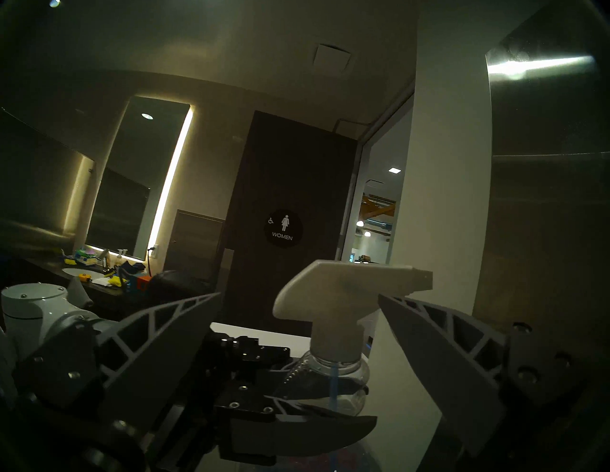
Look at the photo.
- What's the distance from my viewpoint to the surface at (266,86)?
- 190.3 centimetres
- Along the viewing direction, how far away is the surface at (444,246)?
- 36.1 centimetres
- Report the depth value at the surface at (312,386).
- 13.0 centimetres
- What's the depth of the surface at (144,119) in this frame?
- 193.2 centimetres
